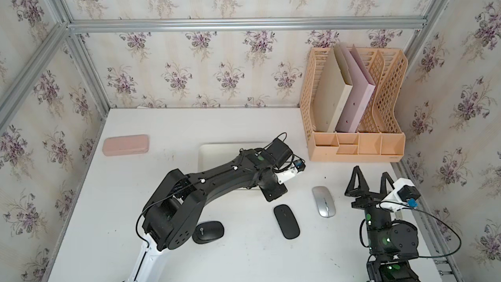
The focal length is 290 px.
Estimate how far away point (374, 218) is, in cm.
68.5
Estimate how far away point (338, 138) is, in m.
1.016
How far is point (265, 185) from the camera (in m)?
0.784
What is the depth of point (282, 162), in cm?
76.7
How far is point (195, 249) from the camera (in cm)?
85.6
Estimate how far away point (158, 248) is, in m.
0.540
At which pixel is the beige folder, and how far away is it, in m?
(333, 83), 1.025 m
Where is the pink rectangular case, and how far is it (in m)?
(139, 144), 1.090 m
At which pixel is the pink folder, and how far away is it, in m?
(363, 85), 0.896 m
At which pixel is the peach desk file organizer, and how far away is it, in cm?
(379, 136), 102.4 cm
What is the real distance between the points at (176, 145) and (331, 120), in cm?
57.1
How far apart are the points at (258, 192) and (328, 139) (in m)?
0.320
